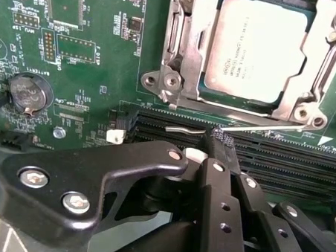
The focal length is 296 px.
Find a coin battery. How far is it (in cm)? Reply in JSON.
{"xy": [27, 94], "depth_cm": 16.3}
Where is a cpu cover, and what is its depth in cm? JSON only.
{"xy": [179, 48], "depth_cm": 14.1}
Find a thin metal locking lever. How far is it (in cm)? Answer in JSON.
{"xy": [176, 129], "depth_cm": 16.8}
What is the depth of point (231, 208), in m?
0.10
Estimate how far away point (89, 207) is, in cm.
7.4
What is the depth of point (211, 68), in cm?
14.3
